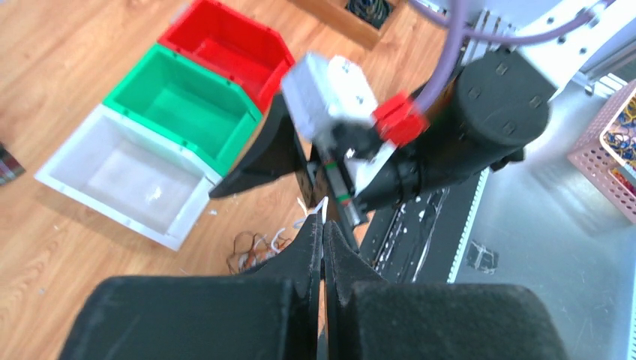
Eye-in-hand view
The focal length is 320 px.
> Estimate the distance between the camera and the point at 174,341.
1.2 inches
> how about the point at 584,340, is it farther than 40 inches from the camera
No
> The point at 559,122 — depth?
27.2 inches
> Compare the depth of the point at 598,62 and the point at 199,78; which is closer to the camera?
The point at 199,78
> How much farther into the scene does the point at 173,256 lie than the point at 349,95?
11.9 inches
> Say how far the point at 349,95 is from the point at 173,256.
16.0 inches
